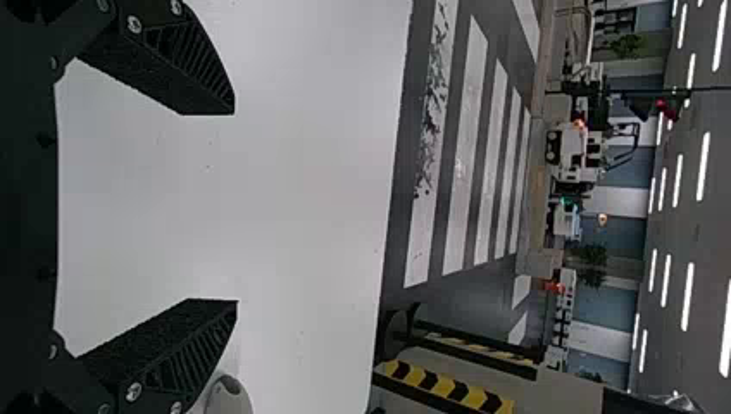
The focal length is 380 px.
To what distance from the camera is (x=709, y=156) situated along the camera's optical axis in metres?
6.498

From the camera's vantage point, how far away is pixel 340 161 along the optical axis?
56.1cm

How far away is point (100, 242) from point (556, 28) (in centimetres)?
776.2

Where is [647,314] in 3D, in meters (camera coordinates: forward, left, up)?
(10.286, -7.650, -3.035)

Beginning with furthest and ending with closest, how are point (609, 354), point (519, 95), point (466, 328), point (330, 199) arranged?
point (609, 354) → point (519, 95) → point (466, 328) → point (330, 199)

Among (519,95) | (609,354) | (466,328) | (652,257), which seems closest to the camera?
(466,328)

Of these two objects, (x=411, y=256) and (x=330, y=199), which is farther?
(x=411, y=256)

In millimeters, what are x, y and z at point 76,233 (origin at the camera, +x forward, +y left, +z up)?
(284, 226, -22)

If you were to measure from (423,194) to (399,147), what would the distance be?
1.677ft

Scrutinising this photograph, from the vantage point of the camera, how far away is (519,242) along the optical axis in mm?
6244

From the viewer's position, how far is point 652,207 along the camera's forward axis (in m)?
11.471

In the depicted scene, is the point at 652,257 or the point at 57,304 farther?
the point at 652,257

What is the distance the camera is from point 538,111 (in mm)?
6146

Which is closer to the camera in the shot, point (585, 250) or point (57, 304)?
point (57, 304)

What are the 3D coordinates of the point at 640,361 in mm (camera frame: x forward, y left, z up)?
(10335, -7495, -4348)

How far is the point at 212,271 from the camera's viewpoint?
392 millimetres

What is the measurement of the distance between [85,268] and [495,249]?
16.145 feet

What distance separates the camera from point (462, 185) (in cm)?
343.4

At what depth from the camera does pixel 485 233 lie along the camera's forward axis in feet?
14.111

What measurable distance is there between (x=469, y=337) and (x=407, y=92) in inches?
66.95

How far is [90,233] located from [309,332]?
32.2cm

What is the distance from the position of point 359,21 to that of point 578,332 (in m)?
15.422

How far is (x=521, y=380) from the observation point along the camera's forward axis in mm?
2393
